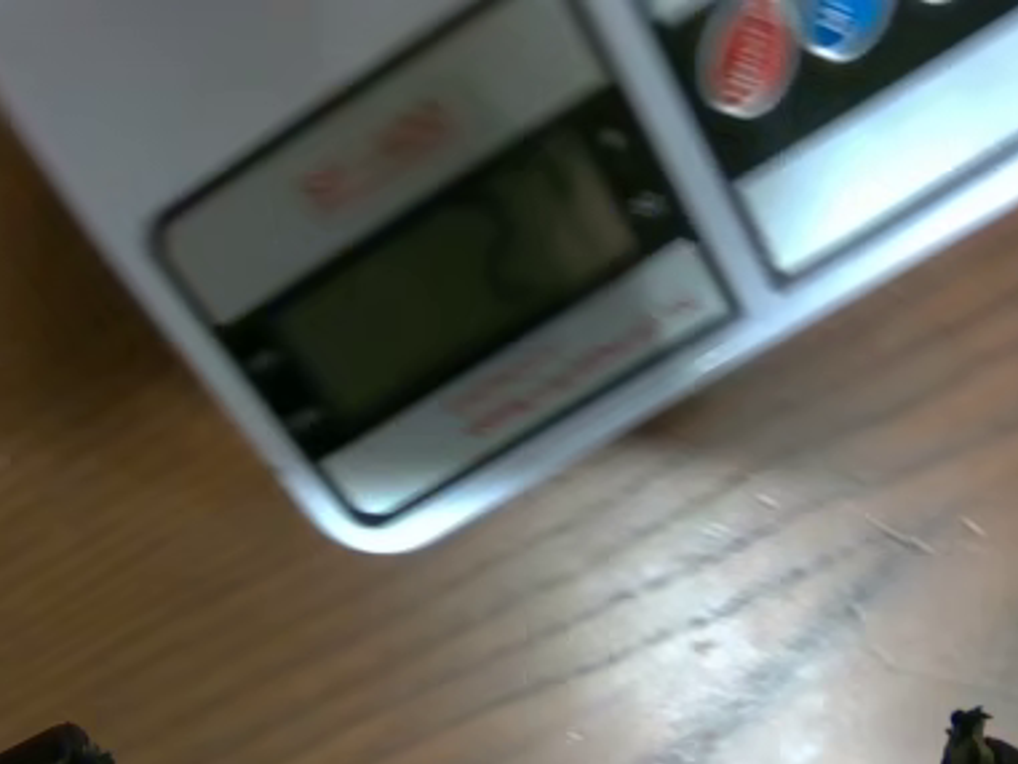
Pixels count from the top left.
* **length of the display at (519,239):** 51 mm.
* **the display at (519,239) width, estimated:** 21 mm.
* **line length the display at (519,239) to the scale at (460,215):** 9 mm.
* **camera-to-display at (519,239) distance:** 123 mm.
